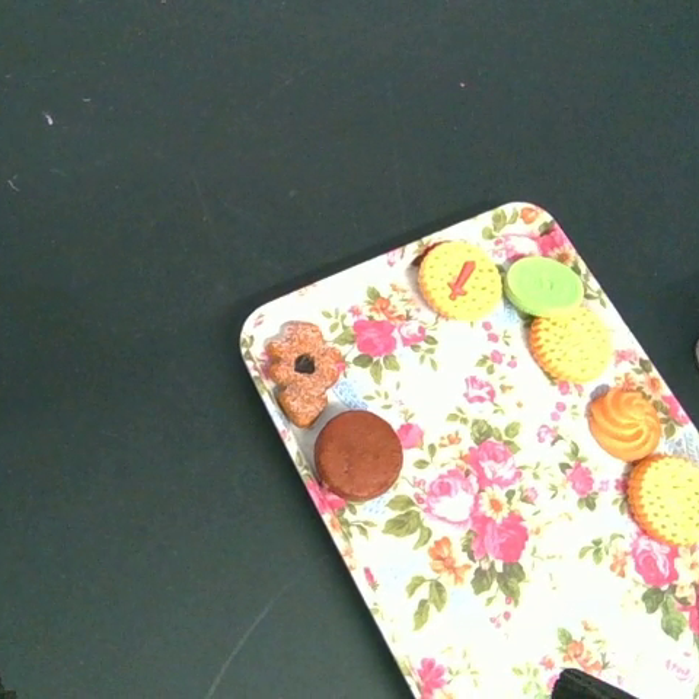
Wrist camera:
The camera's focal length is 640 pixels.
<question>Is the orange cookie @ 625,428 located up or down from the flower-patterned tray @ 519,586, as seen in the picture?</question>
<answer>up</answer>
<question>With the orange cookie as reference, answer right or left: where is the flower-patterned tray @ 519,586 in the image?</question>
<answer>left</answer>
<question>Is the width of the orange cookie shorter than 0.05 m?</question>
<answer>yes</answer>
